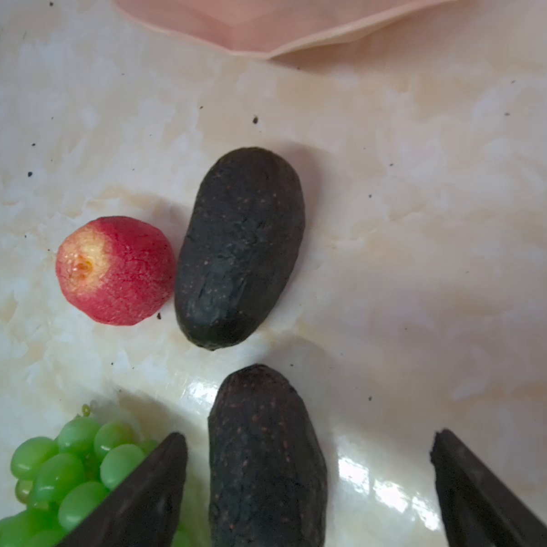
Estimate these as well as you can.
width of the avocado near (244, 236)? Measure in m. 0.050 m
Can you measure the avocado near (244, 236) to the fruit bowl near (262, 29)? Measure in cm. 10.6 cm
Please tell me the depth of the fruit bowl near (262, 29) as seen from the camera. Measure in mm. 154 mm
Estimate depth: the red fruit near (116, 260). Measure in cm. 14.1 cm
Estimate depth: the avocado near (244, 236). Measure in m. 0.124 m
